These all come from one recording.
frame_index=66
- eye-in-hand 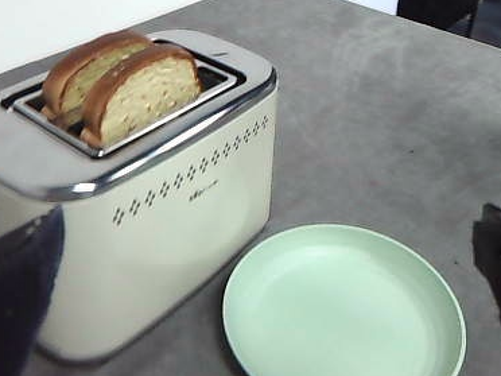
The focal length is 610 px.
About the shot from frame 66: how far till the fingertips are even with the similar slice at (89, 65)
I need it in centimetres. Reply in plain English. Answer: 31.9 cm more.
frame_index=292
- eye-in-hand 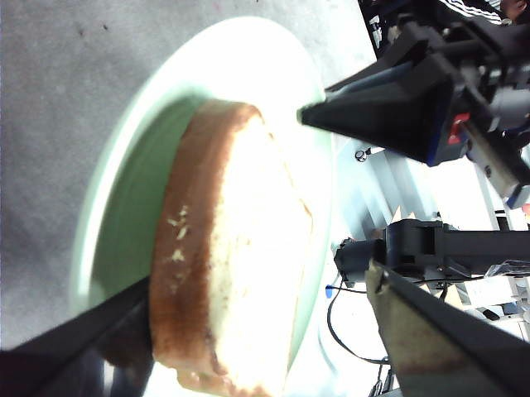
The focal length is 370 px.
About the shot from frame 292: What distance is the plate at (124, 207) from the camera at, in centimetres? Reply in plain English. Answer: The camera is 10.1 cm from the plate at (124, 207).
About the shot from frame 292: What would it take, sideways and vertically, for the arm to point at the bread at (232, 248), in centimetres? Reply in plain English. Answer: Translate 1.1 cm left and 2.0 cm up.
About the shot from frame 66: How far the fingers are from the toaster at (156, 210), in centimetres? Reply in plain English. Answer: Roughly 32.5 cm.
